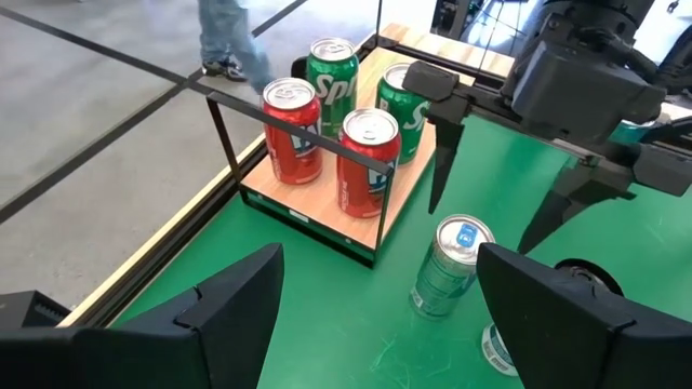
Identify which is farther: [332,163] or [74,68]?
[74,68]

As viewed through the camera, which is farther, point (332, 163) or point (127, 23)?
point (127, 23)

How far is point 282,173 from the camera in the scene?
443 millimetres

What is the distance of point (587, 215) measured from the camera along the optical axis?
0.509 m

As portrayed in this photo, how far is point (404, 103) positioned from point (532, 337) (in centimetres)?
34.9

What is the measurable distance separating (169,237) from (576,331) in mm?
465

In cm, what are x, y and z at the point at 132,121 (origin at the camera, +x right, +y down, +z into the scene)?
(-119.4, -42.0, 190.9)

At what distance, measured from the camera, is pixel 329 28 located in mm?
2740

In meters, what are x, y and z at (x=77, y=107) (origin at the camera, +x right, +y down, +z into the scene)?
(-1.549, -0.514, 1.969)

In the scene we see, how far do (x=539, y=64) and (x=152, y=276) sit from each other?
0.450 meters

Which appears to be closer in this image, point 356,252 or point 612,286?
point 612,286

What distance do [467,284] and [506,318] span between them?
25.5 centimetres

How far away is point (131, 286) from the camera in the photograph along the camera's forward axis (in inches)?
16.02

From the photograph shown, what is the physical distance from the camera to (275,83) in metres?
0.388

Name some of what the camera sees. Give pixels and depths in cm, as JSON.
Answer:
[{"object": "shelf", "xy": [402, 178], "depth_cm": 47.6}]

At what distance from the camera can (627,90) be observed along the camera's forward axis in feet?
0.568

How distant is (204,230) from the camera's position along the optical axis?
0.473 meters

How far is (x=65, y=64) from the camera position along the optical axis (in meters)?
2.251
